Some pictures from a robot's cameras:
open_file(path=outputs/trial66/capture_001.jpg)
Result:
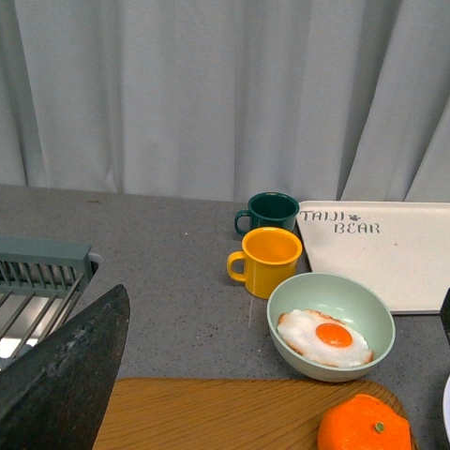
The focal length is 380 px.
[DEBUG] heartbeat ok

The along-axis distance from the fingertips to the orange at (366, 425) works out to 94 mm.
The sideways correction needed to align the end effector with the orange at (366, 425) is 82 mm to the right.
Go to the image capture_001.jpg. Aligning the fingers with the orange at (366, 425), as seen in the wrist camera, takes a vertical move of 202 mm down.
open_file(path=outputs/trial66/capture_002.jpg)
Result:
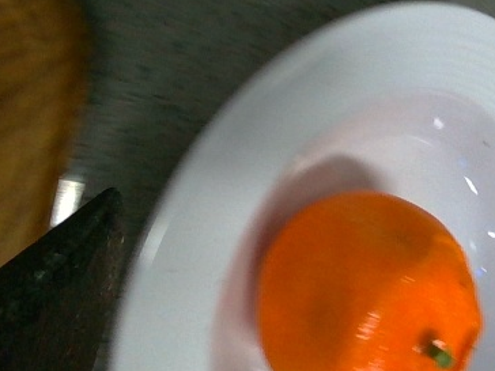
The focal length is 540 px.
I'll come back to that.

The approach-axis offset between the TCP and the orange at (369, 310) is 21 mm.
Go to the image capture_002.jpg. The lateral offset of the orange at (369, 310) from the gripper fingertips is 10 mm to the right.
